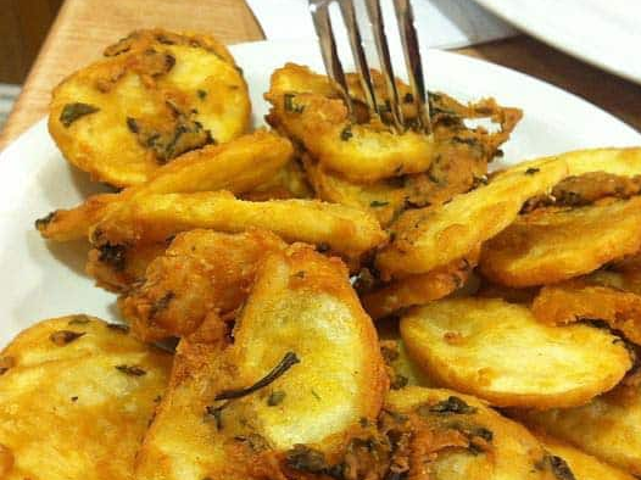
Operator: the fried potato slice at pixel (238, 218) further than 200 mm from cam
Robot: Yes.
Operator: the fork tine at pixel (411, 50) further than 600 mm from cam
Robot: No.
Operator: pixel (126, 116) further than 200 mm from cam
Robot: Yes.
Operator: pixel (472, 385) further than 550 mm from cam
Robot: No.
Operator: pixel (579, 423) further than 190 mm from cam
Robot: Yes.
